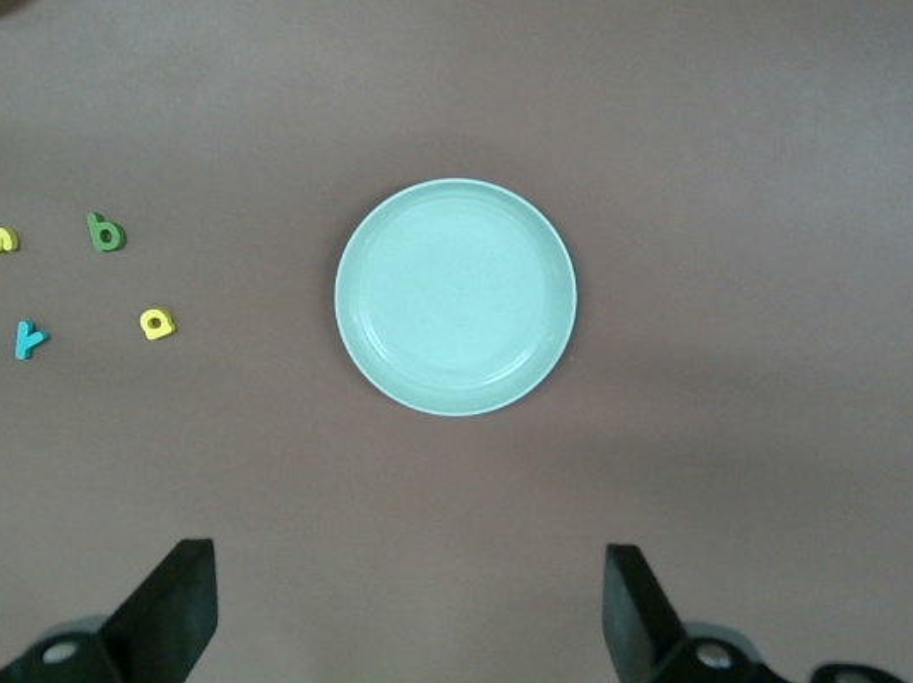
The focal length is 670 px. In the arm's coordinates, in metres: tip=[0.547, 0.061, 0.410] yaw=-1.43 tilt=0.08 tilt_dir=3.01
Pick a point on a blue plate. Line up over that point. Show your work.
Blue plate: at (458, 288)
Spot straight below the gripper: (452, 297)
Offset right in the picture ≈ 0.004 m
Offset up in the picture ≈ 0.008 m
Picture right, in the arm's axes = (cos(yaw), sin(yaw)) = (cos(-1.43), sin(-1.43)) = (0.140, -0.990)
Picture up, in the arm's axes = (-sin(yaw), cos(yaw)) = (0.990, 0.140)
Move = offset right * picture right + offset up * picture up = 0.004 * (0.140, -0.990) + 0.008 * (0.990, 0.140) = (0.008, -0.003) m
Target = tip + move = (0.547, 0.061) + (0.008, -0.003) = (0.555, 0.058) m
Distance to move = sqrt(0.008^2 + (-0.003)^2) = 0.009 m
Already lined up (within 0.02 m)? 0.009 < 0.02, so yes
